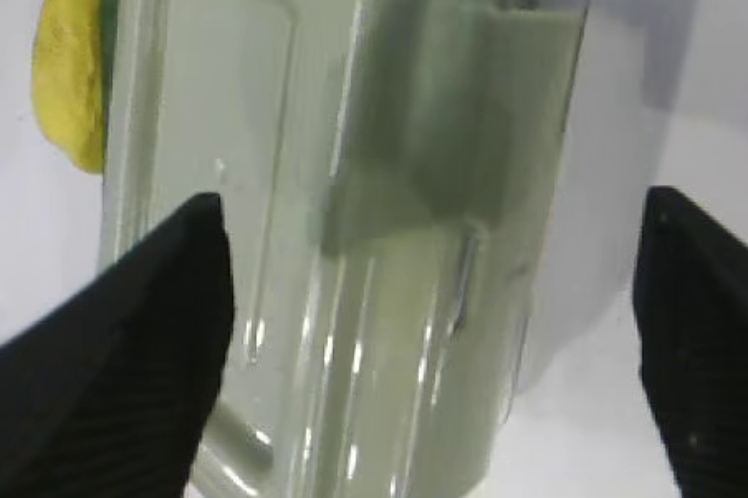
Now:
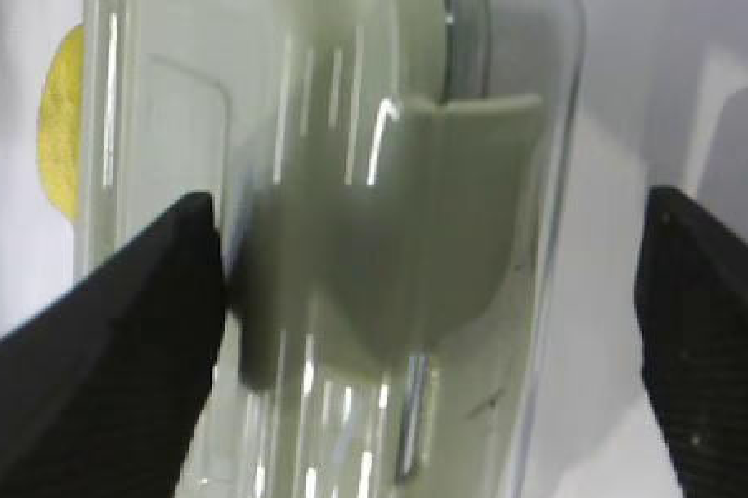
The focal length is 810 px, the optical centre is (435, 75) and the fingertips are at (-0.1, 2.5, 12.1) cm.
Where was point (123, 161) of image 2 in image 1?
[167, 79]
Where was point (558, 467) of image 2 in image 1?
[551, 347]
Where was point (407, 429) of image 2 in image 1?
[459, 287]
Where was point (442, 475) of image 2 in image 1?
[482, 332]
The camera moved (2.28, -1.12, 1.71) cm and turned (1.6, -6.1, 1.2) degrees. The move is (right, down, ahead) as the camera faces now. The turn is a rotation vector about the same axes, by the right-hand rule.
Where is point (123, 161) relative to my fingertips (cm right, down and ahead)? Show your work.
Match in image 1: (167, 79)
Lens distortion: small
With the camera's turn undone = (167, 79) rotated by (-1.6, 6.1, -1.2) degrees = (260, 106)
Disparity in x = 260 − 123 = 137 px
Pixels from centre = 260 − 435 = -175 px
Depth = (focal length × move right − pixels from centre × move ahead) / disparity = (810 × 2.28 − (-175) × 1.71) / 137 = (1846.8 − (-299.25)) / 137 = 2146.05 / 137 = 15.7 cm
Right of the camera = (x − centre x) × depth / focal length = (123 − 435) × 15.7 / 810 = -6.0 cm
Down from the camera = (y − centre y) × depth / focal length = (161 − 75) × 15.7 / 810 = 1.7 cm
From the fingertips = (right, down, depth) − fingertips = (-6.0, 1.7, 15.7) − (-0.1, 2.5, 12.1) = (-5.9, -0.8, 3.6) cm
Would closing now pinch that exact spot? no
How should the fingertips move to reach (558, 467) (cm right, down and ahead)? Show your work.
Match in image 1: (551, 347)
Lens distortion: small
With the camera's turn undone = (551, 347) rotated by (-1.6, 6.1, -1.2) degrees = (649, 375)
Disparity in y = 375 − 467 = -92 px
Pixels from centre = 375 − 75 = 300 px
Depth = (focal length × move down − pixels from centre × move ahead) / disparity = (810 × (-1.12) − 300 × 1.71) / (-92) = (-907.2 − 513) / (-92) = -1420.2 / (-92) = 15.4 cm
Right of the camera = (x − centre x) × depth / focal length = (558 − 435) × 15.4 / 810 = 2.3 cm
Down from the camera = (y − centre y) × depth / focal length = (467 − 75) × 15.4 / 810 = 7.5 cm
From the fingertips = (right, down, depth) − fingertips = (2.3, 7.5, 15.4) − (-0.1, 2.5, 12.1) = (2.4, 5.0, 3.3) cm
Would closing now pinch that exact spot? no
